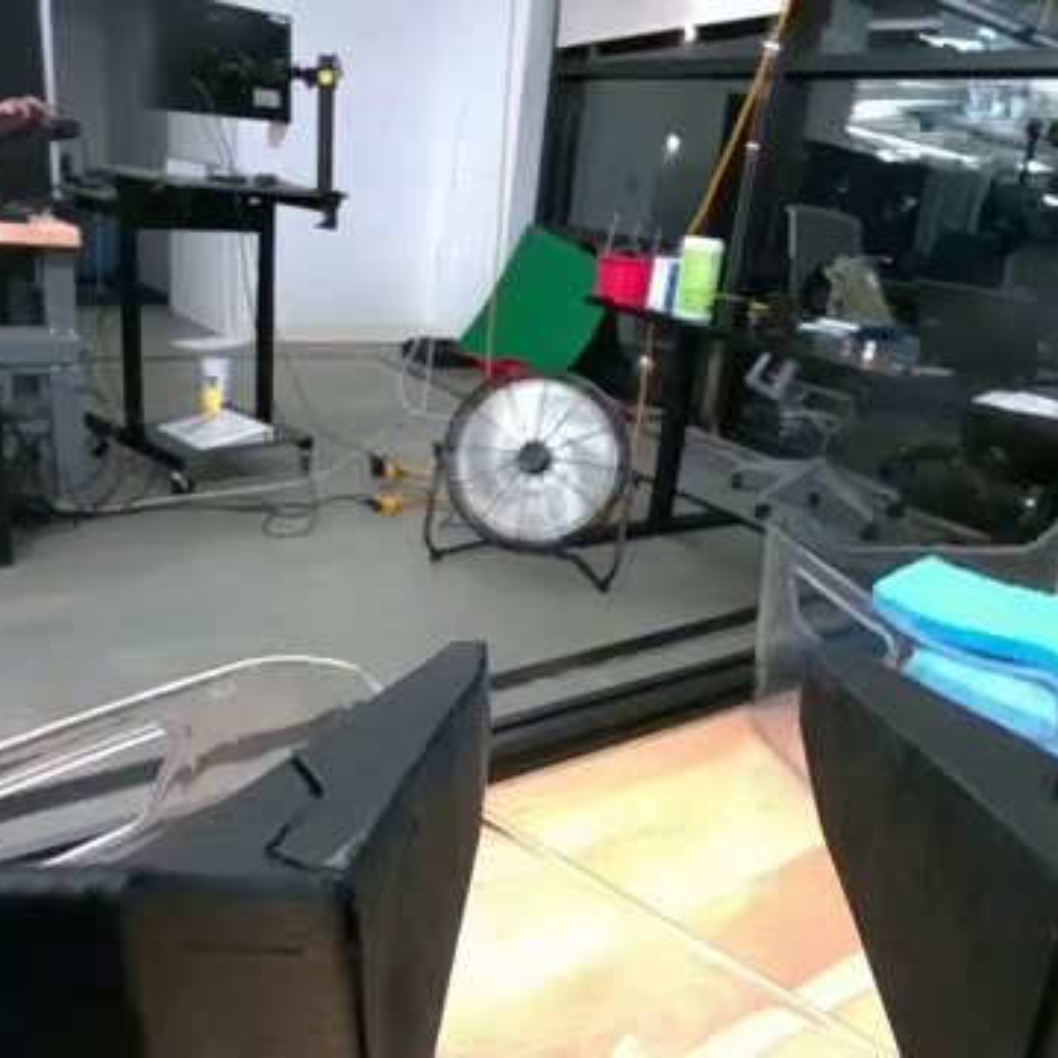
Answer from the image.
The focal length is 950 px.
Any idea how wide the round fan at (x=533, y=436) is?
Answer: 1.5 feet
